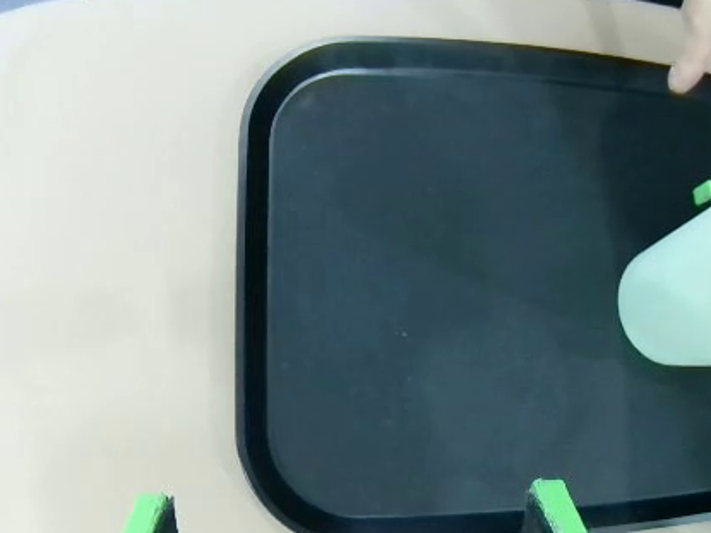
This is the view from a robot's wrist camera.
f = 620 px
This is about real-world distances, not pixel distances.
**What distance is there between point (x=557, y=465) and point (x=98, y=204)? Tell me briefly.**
The straight-line distance between point (x=557, y=465) and point (x=98, y=204) is 0.283 metres.

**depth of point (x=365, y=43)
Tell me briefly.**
The distance from the camera to point (x=365, y=43) is 0.331 metres.

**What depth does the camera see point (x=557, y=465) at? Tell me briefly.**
Looking through the camera, point (x=557, y=465) is about 0.299 metres away.

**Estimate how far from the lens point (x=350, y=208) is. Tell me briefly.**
The camera sees point (x=350, y=208) at a depth of 0.322 metres.

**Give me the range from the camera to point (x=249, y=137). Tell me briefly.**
The distance from the camera to point (x=249, y=137) is 0.315 metres.

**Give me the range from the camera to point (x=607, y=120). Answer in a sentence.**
Seen from the camera, point (x=607, y=120) lies at a depth of 0.341 metres.

